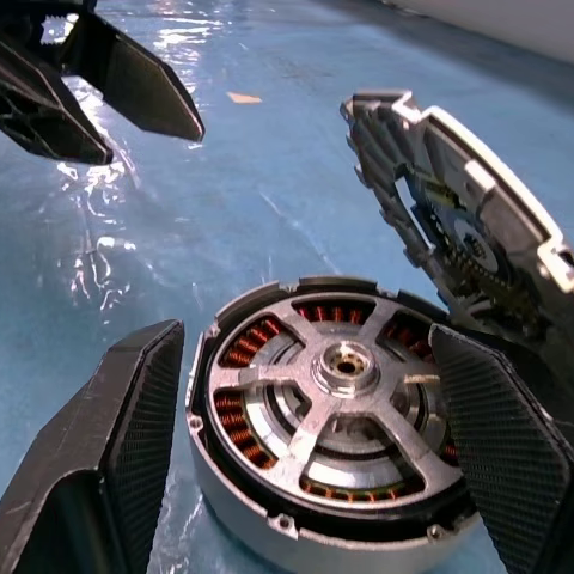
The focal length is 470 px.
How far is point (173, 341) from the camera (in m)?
0.10
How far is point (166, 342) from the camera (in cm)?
9.1
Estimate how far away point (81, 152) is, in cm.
14.2
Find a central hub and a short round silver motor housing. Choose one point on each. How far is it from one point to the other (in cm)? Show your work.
Central hub: at (348, 371), depth ≈ 13.3 cm
Short round silver motor housing: at (324, 451), depth ≈ 11.9 cm
Gap in the image plane ≈ 2.0 cm
Depth gap = 13.3 - 11.9 = 1.4 cm
Straight-line distance = √(gap in the image plane² + depth gap²) = √(2.0² + 1.4²) = 2.4 cm
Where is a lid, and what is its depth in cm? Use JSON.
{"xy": [500, 262], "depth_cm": 9.4}
